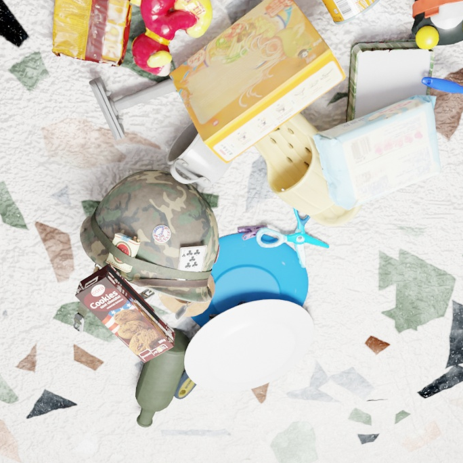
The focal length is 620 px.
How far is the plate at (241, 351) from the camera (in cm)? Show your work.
Opposite edges: (184, 370), (313, 322)
True size parallel to the image plane ≈ 24.4 cm
Size in pixels = √((313 - 184)² + (370 - 322)²) = 138 px
Depth = focal length × true size / size in pixels = 620 × 24.4 / 138 = 109.6 cm
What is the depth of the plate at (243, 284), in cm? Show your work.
Opposite edges: (192, 319), (306, 271)
True size parallel to the image plane ≈ 21.4 cm
Size in pixels = √((306 - 192)² + (319 - 271)²) = 124 px
Depth = focal length × true size / size in pixels = 620 × 21.4 / 124 = 107.0 cm
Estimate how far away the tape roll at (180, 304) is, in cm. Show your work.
Opposite edges: (161, 302), (214, 282)
True size parallel to the image plane ≈ 9.6 cm
Size in pixels = √((214 - 161)² + (302 - 282)²) = 57 px
Depth = focal length × true size / size in pixels = 620 × 9.6 / 57 = 104.4 cm
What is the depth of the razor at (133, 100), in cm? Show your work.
Opposite edges: (92, 90), (175, 90)
True size parallel to the image plane ≈ 11.9 cm
Size in pixels = 175 - 92 = 83 px
Depth = focal length × true size / size in pixels = 620 × 11.9 / 83 = 88.9 cm
